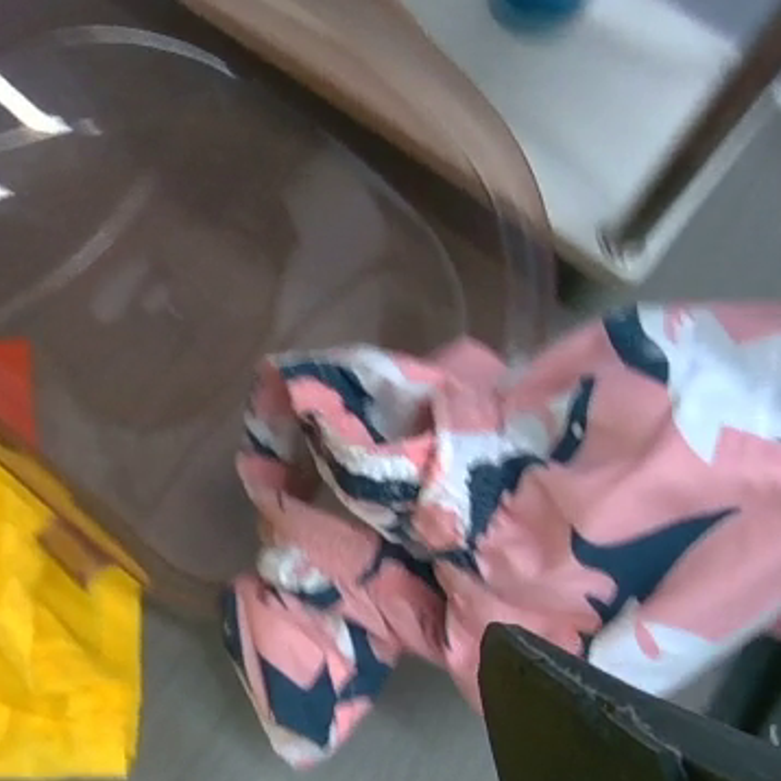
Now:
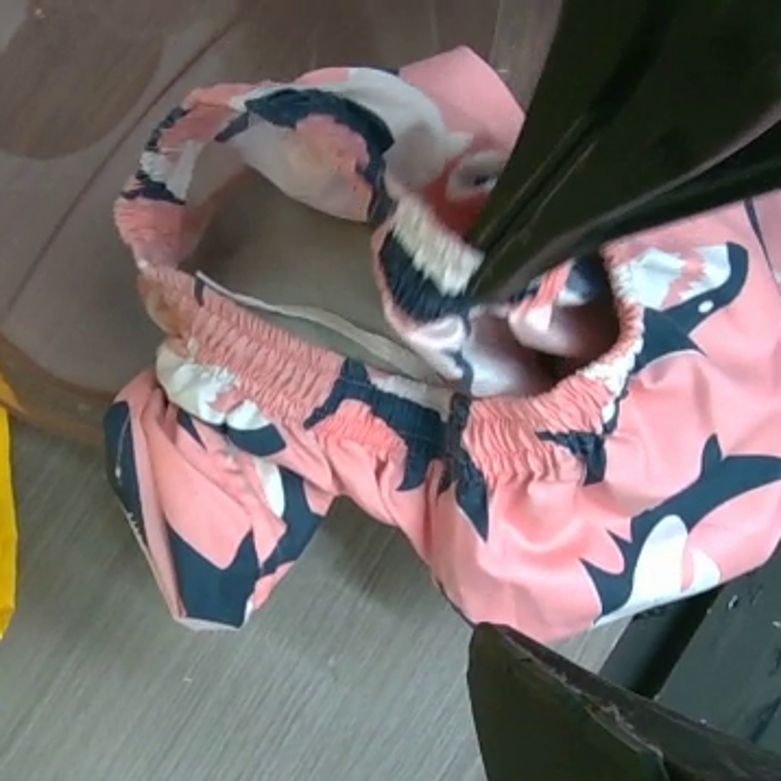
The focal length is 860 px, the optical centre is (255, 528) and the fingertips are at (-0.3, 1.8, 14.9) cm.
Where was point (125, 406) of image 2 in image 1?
[231, 587]
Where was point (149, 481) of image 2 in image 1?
[250, 636]
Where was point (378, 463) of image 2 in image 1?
[420, 613]
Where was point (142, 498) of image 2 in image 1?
[243, 642]
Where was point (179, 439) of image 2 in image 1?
[269, 602]
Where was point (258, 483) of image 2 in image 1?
[331, 635]
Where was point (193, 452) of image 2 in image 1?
[279, 610]
